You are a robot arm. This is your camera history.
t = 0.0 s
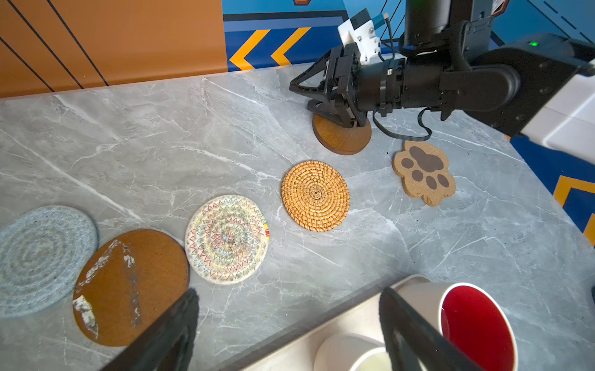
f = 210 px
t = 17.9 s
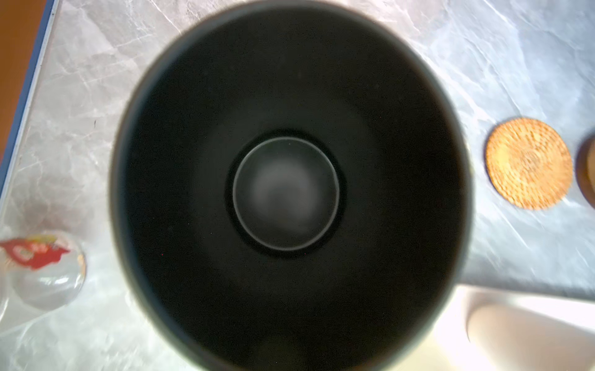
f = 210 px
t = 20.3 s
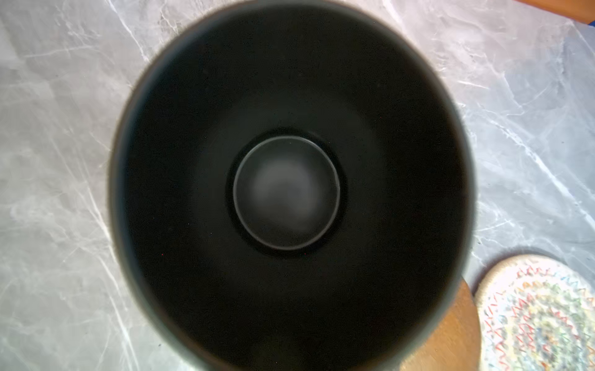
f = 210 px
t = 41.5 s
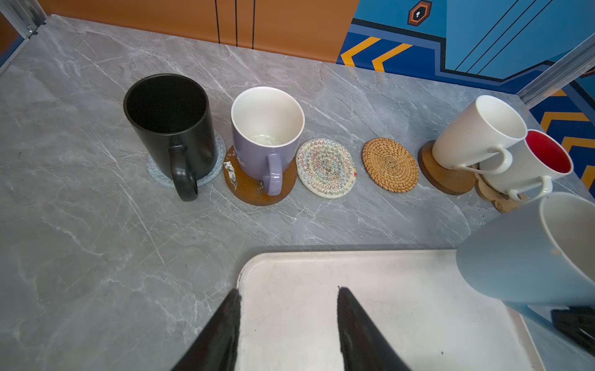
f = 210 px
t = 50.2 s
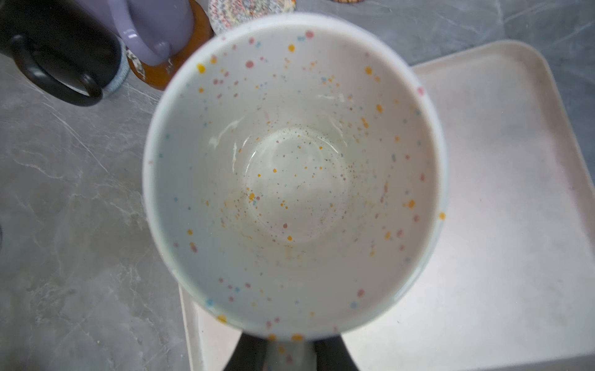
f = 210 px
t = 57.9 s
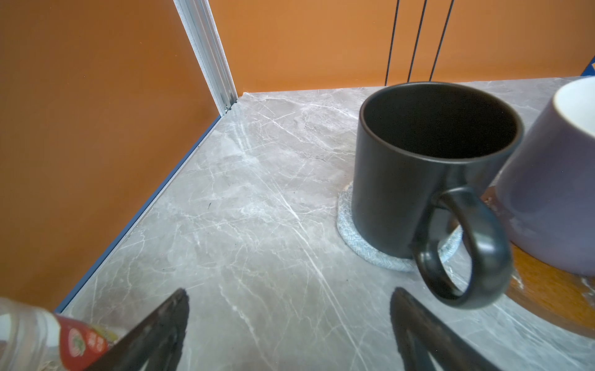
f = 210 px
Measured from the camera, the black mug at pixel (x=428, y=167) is 4.0 inches away.
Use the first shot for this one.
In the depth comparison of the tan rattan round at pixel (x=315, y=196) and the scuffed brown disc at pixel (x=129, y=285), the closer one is the scuffed brown disc.
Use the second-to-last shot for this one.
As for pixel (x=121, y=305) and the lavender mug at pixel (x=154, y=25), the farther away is pixel (x=121, y=305).
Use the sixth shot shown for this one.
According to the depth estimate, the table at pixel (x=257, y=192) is 9.9 inches from the camera.
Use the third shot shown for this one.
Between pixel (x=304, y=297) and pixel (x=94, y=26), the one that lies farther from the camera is pixel (x=94, y=26).
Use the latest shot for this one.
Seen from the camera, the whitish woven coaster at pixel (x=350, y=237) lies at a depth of 7.3 inches.
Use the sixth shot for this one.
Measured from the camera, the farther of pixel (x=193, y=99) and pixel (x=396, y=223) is pixel (x=193, y=99).
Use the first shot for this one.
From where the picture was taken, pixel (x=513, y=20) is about 18.1 inches away.
